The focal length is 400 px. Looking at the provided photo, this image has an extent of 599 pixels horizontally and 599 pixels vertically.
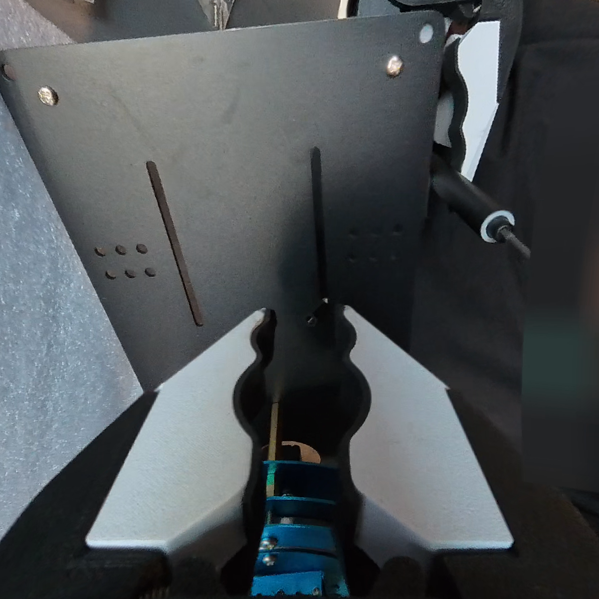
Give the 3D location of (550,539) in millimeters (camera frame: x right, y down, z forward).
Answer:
(40, 38, 59)

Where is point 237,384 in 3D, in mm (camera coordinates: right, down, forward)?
(-15, 21, 95)

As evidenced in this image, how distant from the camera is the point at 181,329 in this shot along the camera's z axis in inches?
7.08

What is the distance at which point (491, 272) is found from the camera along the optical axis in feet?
1.136

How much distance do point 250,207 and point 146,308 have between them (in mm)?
64

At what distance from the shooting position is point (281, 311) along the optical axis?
17.4cm

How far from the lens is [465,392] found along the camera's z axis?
357 millimetres

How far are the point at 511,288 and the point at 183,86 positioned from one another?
1.005ft

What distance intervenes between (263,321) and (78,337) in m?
0.092

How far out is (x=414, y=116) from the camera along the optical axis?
0.134 metres

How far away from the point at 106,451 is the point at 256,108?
0.351ft

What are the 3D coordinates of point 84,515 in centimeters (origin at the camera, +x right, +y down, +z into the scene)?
(-3.6, 3.7, 6.5)

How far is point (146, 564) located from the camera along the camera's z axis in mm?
57

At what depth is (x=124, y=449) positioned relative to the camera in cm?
7.8

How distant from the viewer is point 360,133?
0.137 m

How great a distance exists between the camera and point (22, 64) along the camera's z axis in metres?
0.128
